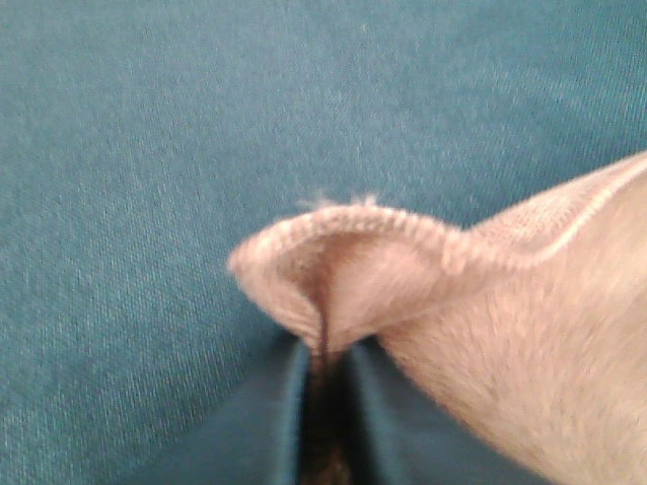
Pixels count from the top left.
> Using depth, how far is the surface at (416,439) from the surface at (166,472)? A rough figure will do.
About 3 centimetres
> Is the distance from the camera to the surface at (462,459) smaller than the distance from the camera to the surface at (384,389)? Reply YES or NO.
YES
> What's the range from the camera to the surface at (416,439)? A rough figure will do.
About 7 centimetres
